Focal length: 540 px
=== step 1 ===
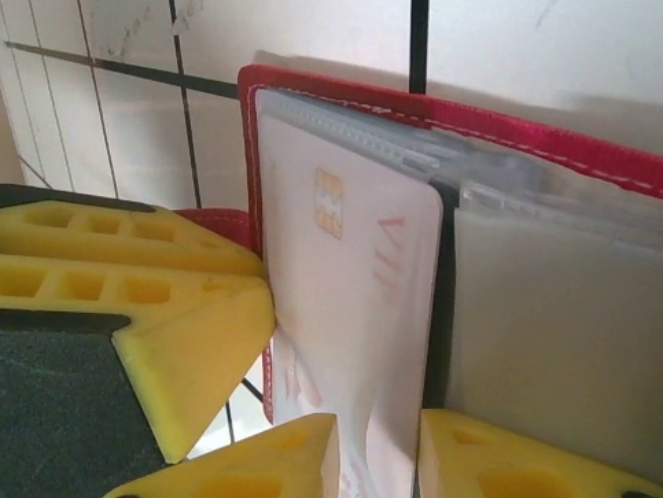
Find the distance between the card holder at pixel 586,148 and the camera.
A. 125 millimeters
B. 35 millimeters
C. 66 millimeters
C. 66 millimeters

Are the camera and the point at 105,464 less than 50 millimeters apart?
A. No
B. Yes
A. No

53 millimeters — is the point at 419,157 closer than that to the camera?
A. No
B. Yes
A. No

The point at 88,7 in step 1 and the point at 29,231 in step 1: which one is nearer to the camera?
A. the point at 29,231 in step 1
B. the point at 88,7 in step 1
A. the point at 29,231 in step 1

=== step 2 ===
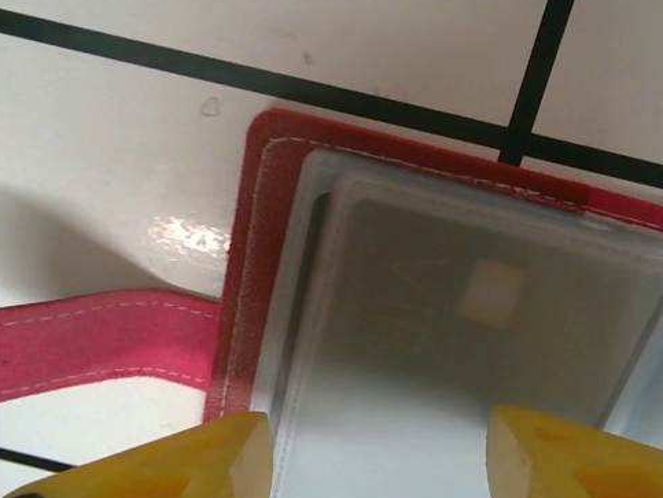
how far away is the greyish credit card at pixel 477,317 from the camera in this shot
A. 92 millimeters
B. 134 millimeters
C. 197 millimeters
A. 92 millimeters

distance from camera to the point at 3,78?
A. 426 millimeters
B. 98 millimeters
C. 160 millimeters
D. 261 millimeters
B. 98 millimeters

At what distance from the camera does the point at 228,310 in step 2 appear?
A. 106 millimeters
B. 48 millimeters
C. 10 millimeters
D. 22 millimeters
A. 106 millimeters

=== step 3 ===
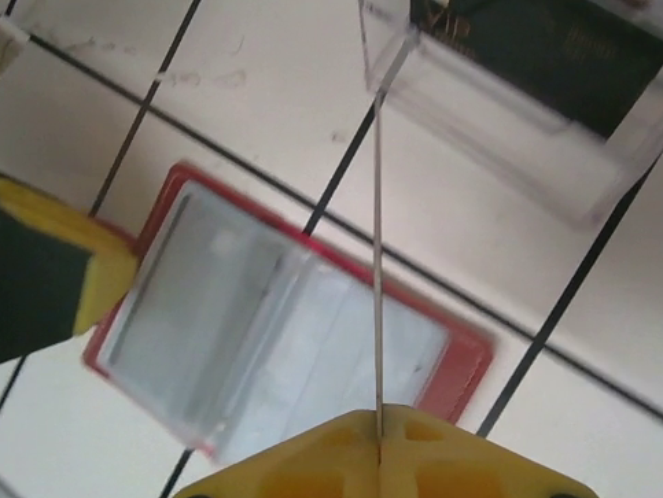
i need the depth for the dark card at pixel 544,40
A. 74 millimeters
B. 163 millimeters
B. 163 millimeters

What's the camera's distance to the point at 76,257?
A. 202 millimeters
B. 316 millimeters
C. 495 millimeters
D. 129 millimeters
A. 202 millimeters

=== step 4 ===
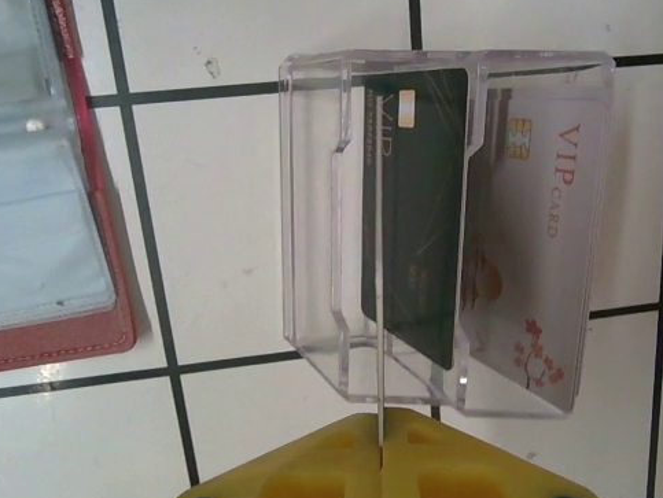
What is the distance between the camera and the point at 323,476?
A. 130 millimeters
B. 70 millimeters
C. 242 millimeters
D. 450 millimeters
B. 70 millimeters

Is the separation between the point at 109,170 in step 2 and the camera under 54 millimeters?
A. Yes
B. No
B. No

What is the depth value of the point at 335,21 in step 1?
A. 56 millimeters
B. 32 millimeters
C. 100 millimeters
C. 100 millimeters

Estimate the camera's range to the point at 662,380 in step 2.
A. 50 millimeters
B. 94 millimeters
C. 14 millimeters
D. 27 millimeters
B. 94 millimeters

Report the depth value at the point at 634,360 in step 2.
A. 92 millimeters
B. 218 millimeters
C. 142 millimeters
A. 92 millimeters

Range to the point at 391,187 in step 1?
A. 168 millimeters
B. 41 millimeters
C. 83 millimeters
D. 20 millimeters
C. 83 millimeters

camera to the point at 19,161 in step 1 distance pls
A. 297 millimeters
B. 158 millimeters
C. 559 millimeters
C. 559 millimeters

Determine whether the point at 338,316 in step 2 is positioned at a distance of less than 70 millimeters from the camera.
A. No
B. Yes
A. No

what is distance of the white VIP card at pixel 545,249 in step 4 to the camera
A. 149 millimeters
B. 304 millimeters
A. 149 millimeters

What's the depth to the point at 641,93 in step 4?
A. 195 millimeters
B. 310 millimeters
A. 195 millimeters

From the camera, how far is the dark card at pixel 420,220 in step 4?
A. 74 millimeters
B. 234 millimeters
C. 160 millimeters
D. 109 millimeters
C. 160 millimeters

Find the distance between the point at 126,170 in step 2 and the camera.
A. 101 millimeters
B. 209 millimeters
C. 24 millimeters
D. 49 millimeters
A. 101 millimeters

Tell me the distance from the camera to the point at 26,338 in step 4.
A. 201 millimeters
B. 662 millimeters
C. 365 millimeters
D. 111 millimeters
A. 201 millimeters

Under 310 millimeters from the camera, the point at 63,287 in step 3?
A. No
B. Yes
B. Yes

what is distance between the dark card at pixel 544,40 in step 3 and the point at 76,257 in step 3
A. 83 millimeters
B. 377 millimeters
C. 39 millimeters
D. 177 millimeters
D. 177 millimeters

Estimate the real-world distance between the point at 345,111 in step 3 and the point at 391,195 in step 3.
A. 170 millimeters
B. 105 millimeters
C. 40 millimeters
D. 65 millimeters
C. 40 millimeters

